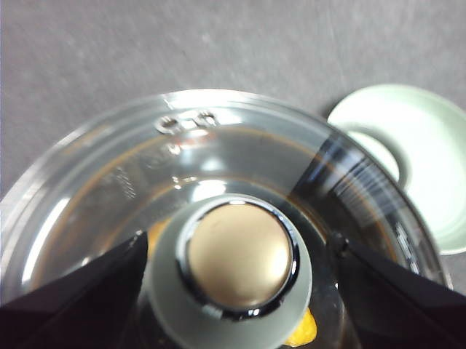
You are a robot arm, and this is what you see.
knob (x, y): [237, 257]
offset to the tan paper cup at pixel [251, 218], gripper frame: not visible
